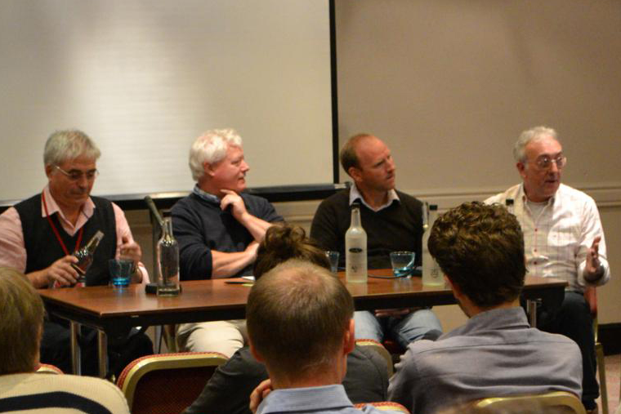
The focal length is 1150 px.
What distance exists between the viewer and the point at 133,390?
296 centimetres

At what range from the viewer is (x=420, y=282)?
4281mm

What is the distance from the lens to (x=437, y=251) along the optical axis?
114 inches

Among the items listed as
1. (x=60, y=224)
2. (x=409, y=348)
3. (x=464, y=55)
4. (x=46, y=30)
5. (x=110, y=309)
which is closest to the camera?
(x=409, y=348)

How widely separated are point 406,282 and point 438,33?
2.44m

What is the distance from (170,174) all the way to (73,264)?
1351 mm

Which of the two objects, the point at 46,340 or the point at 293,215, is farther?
the point at 293,215

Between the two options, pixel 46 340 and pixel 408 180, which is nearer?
pixel 46 340

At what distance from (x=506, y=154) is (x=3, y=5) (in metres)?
2.85

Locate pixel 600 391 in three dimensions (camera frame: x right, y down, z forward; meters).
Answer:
(1.30, 0.83, 5.15)

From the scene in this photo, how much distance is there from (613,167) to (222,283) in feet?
10.6

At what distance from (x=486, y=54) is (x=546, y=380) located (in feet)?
13.4

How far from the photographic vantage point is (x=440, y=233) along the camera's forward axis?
2.96 metres

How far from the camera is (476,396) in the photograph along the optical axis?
8.40 feet

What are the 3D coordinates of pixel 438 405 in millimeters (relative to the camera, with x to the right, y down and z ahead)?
(287, 445, 2573)

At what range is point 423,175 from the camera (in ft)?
20.9

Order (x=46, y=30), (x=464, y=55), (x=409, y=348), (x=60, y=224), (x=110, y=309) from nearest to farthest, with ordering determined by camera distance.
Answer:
1. (x=409, y=348)
2. (x=110, y=309)
3. (x=60, y=224)
4. (x=46, y=30)
5. (x=464, y=55)

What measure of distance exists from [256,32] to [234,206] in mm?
1258

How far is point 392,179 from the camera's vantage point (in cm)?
499

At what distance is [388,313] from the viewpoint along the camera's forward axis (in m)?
4.64

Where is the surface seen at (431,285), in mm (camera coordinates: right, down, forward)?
(434, 283, 4147)

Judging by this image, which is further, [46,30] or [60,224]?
[46,30]

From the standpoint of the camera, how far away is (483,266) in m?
2.80
